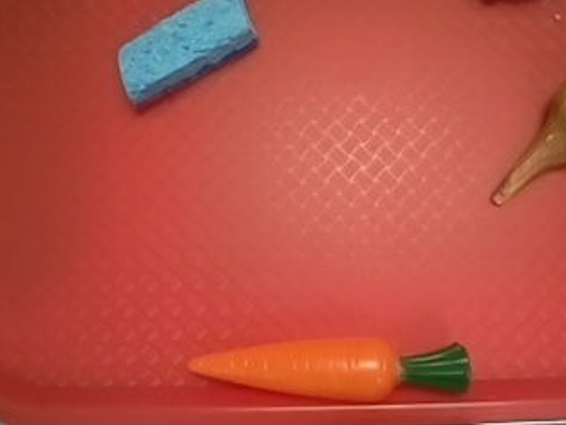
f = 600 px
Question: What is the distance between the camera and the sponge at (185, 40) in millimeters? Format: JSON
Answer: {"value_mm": 279}

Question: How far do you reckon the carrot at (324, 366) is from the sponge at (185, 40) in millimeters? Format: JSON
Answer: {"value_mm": 156}

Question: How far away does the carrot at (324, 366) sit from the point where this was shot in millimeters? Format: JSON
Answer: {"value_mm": 246}

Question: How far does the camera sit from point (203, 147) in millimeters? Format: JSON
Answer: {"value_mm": 285}

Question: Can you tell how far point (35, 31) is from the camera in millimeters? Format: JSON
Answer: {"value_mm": 302}

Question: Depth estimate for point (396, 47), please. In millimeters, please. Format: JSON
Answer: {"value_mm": 285}

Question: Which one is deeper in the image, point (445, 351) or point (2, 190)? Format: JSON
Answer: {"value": "point (2, 190)"}

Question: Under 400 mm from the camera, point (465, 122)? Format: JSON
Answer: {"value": true}

